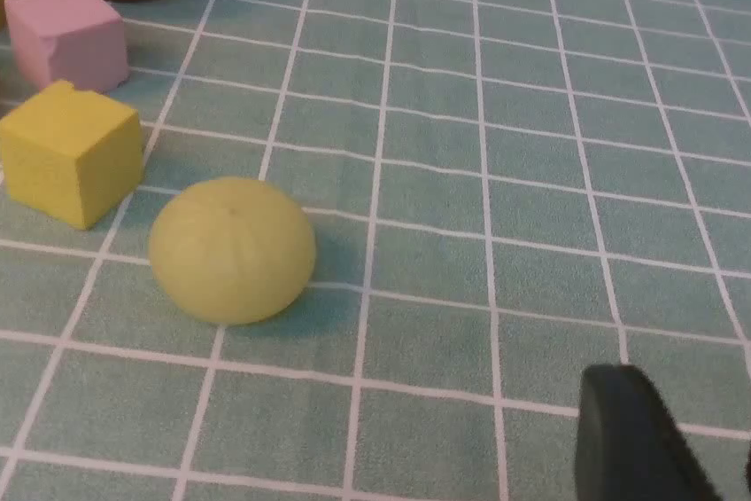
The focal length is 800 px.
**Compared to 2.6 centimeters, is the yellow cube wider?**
Yes

